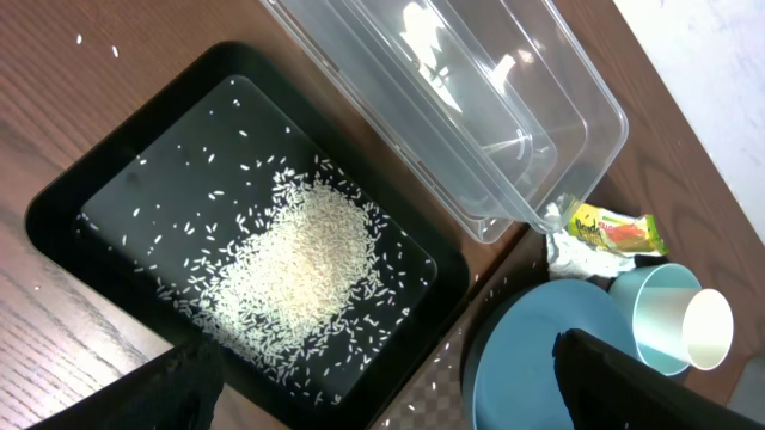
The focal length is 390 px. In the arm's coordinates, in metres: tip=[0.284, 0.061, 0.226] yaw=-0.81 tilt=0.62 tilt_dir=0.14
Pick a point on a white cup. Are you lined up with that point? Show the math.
White cup: at (684, 315)
Where the gripper would land if it went straight down: (272, 266)
Gap right in the picture ≈ 0.364 m
Gap up in the picture ≈ -0.047 m
Picture right, in the arm's axes = (cos(yaw), sin(yaw)) = (cos(-0.81), sin(-0.81)) = (0.689, -0.724)
Picture up, in the arm's axes = (-sin(yaw), cos(yaw)) = (0.724, 0.689)
Move = gap right × picture right + gap up × picture up = 0.364 × (0.689, -0.724) + (-0.047) × (0.724, 0.689) = (0.217, -0.296) m
New position = tip + move = (0.284, 0.061) + (0.217, -0.296) = (0.501, -0.235) m
Distance to move = √(0.217² + (-0.296)²) = 0.367 m
Lined up (within 0.02 m)? 0.367 ≥ 0.02, so no
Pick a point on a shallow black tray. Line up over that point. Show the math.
Shallow black tray: at (62, 237)
Where the gripper would land if it went straight down: (272, 266)
Gap right in the picture ≈ -0.137 m
Gap up in the picture ≈ 0.023 m
Picture right, in the arm's axes = (cos(yaw), sin(yaw)) = (cos(-0.81), sin(-0.81)) = (0.689, -0.724)
Picture up, in the arm's axes = (-sin(yaw), cos(yaw)) = (0.724, 0.689)
Move = gap right × picture right + gap up × picture up = -0.137 × (0.689, -0.724) + 0.023 × (0.724, 0.689) = (-0.078, 0.115) m
New position = tip + move = (0.284, 0.061) + (-0.078, 0.115) = (0.206, 0.176) m
Distance to move = √((-0.078)² + 0.115²) = 0.139 m
Lined up before the move (within 0.02 m)? 0.139 ≥ 0.02, so no
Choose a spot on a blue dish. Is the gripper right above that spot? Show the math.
Blue dish: at (510, 393)
Where the gripper would land if it went straight down: (272, 266)
Gap right in the picture ≈ 0.235 m
Gap up in the picture ≈ -0.133 m
Picture right, in the arm's axes = (cos(yaw), sin(yaw)) = (cos(-0.81), sin(-0.81)) = (0.689, -0.724)
Picture up, in the arm's axes = (-sin(yaw), cos(yaw)) = (0.724, 0.689)
Move = gap right × picture right + gap up × picture up = 0.235 × (0.689, -0.724) + (-0.133) × (0.724, 0.689) = (0.066, -0.262) m
New position = tip + move = (0.284, 0.061) + (0.066, -0.262) = (0.350, -0.201) m
Distance to move = √(0.066² + (-0.262)²) = 0.270 m
Lined up (within 0.02 m)? 0.270 ≥ 0.02, so no
